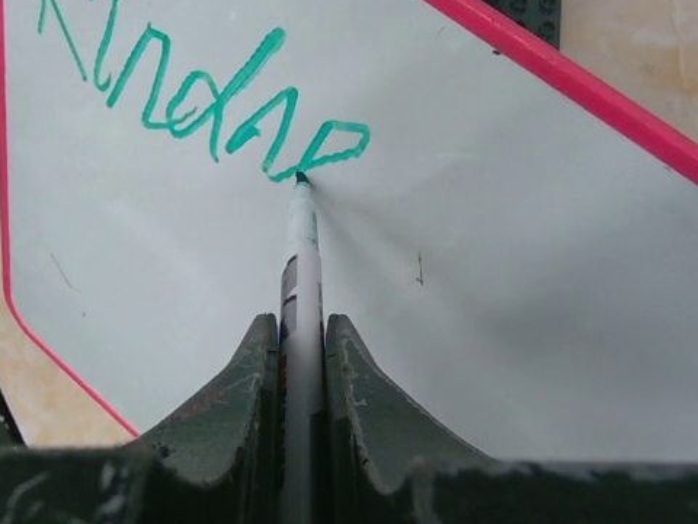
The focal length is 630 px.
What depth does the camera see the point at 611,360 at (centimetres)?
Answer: 16 cm
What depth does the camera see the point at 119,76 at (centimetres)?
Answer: 21 cm
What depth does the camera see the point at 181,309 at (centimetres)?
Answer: 26 cm
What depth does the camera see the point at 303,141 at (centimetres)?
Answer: 18 cm
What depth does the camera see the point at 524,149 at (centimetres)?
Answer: 15 cm
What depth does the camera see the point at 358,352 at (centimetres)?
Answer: 11 cm
